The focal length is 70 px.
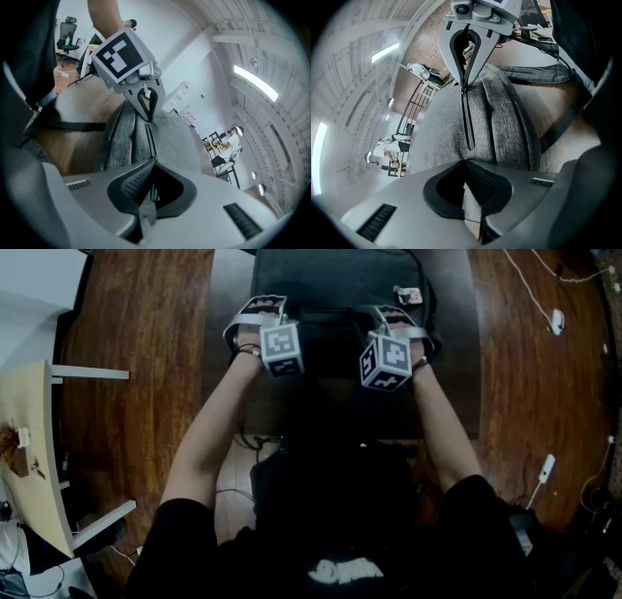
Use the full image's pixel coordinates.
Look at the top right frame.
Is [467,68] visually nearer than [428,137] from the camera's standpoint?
Yes

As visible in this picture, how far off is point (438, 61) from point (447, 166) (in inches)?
147.42

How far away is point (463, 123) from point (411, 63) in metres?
4.114

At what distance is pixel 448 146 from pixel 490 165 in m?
0.076

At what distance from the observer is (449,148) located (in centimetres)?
12.2

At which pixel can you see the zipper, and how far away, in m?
[467,121], 0.125 m

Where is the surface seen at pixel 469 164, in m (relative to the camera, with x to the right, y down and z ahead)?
(0.005, 0.057, 0.093)

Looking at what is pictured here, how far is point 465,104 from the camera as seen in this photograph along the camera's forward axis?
141 mm

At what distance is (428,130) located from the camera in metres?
0.161

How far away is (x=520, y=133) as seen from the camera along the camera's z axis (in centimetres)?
8.1

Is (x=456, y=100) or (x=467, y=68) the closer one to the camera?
(x=467, y=68)

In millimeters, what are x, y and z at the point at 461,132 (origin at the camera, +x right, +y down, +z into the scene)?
(-7, 15, 124)

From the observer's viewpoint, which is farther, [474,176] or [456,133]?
[456,133]

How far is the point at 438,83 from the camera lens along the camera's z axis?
2.451 m

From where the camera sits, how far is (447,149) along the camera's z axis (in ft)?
0.402

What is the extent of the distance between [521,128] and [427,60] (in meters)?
3.858

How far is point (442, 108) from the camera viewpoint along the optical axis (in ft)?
0.549

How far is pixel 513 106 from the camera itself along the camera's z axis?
0.100m
